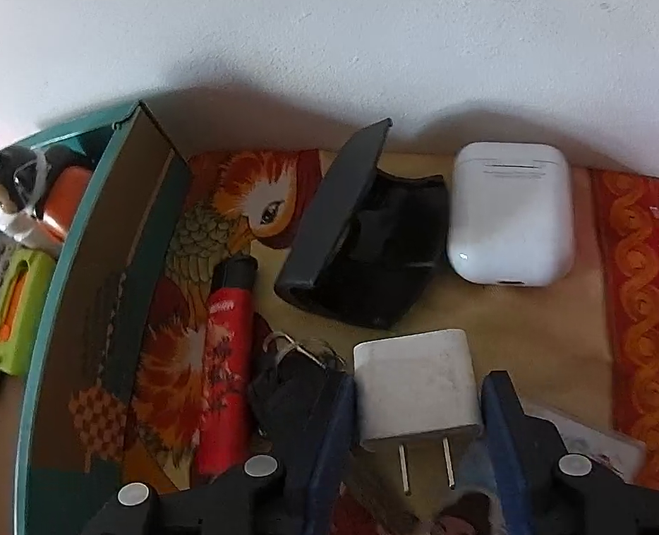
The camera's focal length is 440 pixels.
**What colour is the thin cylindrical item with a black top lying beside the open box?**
Red with black markings

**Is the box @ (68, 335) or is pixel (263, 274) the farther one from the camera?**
Pixel (263, 274) is further.

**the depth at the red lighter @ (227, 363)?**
14.7 cm or so.

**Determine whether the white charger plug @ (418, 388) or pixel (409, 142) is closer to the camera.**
The white charger plug @ (418, 388) is closer to the camera.

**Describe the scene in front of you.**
Your gripper is at a white power adapter with two metal prongs, over a surface covered in a colourful bird-patterned material. Around it are a red cylindrical item, an open black case and a white earbud case, with a teal-edged box of small items on the left. A plain white wall runs along the back.

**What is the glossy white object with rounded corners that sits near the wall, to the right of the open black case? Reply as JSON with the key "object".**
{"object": "earbud case"}

